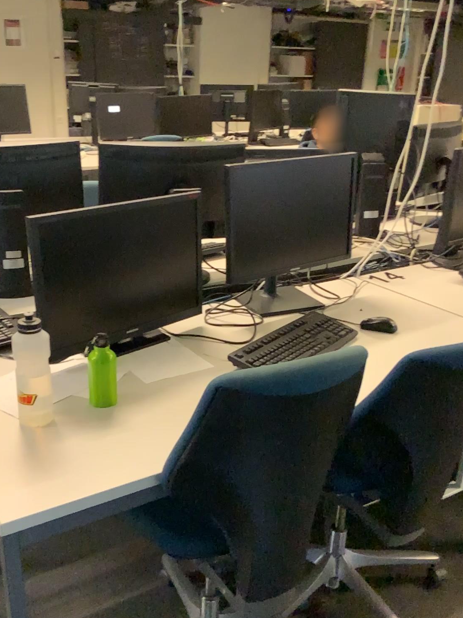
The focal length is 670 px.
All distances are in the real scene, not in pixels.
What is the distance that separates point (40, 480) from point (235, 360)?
0.55m

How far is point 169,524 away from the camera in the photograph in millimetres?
1481

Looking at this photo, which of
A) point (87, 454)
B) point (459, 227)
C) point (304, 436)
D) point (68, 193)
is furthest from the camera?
point (459, 227)

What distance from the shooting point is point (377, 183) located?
3.00 meters

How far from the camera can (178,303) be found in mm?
2019

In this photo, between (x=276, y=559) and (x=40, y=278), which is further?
(x=40, y=278)

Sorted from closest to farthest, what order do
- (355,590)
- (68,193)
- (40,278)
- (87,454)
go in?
1. (87,454)
2. (40,278)
3. (355,590)
4. (68,193)

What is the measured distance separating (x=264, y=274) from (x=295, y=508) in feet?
3.09

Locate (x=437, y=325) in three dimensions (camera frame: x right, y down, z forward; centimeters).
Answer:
(64, 5, 210)

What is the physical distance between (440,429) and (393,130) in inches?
67.8

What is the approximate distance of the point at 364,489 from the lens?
1.71 m

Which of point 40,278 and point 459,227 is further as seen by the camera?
point 459,227

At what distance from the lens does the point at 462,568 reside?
215 centimetres

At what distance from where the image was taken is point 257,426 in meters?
1.19

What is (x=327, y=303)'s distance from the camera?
2289 mm

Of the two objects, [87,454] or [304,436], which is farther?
[87,454]

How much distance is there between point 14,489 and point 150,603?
88 cm

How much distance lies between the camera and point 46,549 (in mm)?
2117

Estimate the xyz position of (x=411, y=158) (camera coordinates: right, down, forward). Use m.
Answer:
(0.65, -0.54, 2.46)

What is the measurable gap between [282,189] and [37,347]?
3.37 feet

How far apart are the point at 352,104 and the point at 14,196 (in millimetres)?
1640

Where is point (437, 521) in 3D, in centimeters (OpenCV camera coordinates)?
(72, 74, 235)

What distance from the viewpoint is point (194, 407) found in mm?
1191
